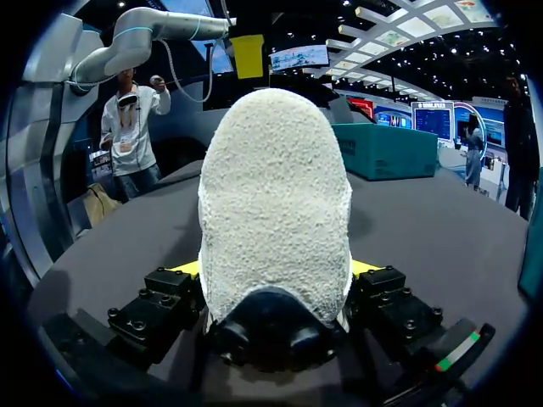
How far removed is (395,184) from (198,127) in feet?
8.33

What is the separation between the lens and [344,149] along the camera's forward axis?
1.673 feet

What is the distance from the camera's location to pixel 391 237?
17.9cm

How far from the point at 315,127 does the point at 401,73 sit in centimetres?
728.1

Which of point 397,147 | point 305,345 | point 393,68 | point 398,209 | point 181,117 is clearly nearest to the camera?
point 305,345

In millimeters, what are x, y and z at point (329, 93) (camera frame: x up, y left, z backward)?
(1591, -850, -2408)

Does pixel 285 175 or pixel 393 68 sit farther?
pixel 393 68

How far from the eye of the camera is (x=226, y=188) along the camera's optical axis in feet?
0.22

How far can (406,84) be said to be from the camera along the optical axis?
4.47m

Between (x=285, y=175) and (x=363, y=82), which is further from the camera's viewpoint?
(x=363, y=82)

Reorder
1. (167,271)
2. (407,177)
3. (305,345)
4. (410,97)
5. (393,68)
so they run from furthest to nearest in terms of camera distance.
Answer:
(410,97), (393,68), (407,177), (167,271), (305,345)

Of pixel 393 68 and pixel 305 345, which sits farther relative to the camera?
pixel 393 68

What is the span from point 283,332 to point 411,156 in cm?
52.6

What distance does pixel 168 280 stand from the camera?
65 mm

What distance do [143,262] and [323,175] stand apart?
0.674 feet

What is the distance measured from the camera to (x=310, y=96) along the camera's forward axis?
2.41 meters

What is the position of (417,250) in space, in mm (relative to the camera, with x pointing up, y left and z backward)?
(-62, -160, -147)

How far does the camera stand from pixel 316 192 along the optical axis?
65 mm

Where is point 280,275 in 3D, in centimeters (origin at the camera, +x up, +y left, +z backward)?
(-2.9, -0.2, -6.0)

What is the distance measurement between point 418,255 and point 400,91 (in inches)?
309.06

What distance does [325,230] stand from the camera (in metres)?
0.06

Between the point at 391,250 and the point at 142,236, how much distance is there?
0.32m

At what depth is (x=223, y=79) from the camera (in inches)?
85.16
